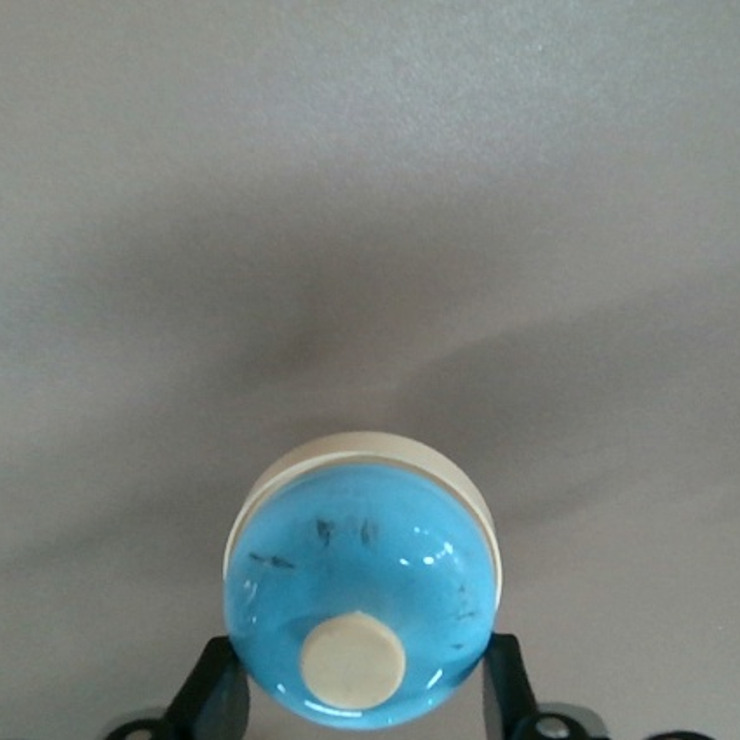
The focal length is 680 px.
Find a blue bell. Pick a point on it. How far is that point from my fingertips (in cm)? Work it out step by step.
Where the fingertips would meet: at (361, 666), depth ≈ 16.4 cm
Blue bell: at (361, 580), depth ≈ 12.6 cm
Ahead = object depth − fingertip depth = 12.6 − 16.4 = -3.8 cm
Right of the fingertips ≈ 0.2 cm
Down from the fingertips ≈ -3.0 cm
Straight-line distance = √(ahead² + right² + down²) = √((-3.8)² + 0.2² + (-3.0)²) = 4.8 cm
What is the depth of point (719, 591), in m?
0.233
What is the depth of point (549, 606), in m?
0.233
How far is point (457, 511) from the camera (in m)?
0.135
